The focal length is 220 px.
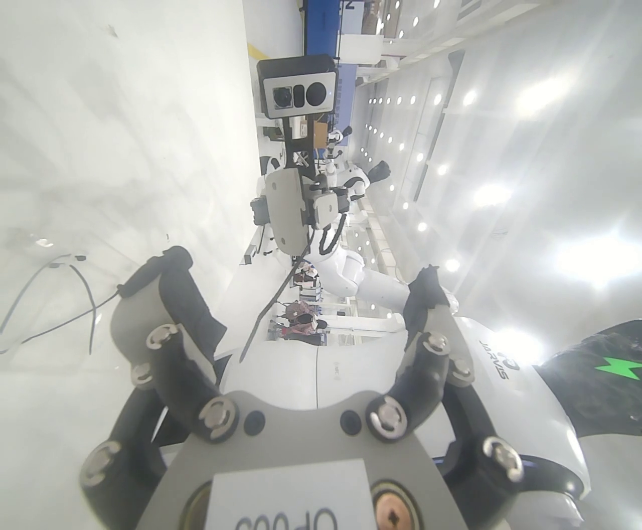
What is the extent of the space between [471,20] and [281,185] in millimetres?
6202

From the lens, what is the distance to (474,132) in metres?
4.22

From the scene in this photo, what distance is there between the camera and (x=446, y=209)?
4.82 m

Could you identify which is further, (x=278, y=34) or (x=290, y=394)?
(x=278, y=34)

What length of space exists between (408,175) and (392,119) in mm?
1483

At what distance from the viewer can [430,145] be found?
521.2 centimetres

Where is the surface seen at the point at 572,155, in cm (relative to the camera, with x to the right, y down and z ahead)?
(357.3, -145.6, 303.5)

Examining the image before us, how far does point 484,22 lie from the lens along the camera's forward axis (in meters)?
3.72

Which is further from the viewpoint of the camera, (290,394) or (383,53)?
(383,53)

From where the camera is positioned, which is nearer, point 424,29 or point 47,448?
point 47,448

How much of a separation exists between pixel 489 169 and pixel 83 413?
17.752 ft

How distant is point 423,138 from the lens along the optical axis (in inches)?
214.20

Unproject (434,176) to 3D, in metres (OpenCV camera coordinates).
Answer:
(2.875, -1.983, 5.116)

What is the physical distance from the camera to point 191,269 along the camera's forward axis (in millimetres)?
367

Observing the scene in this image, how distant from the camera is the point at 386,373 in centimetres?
43.3

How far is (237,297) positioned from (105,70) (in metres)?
2.37

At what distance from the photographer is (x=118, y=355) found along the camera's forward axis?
0.24 m
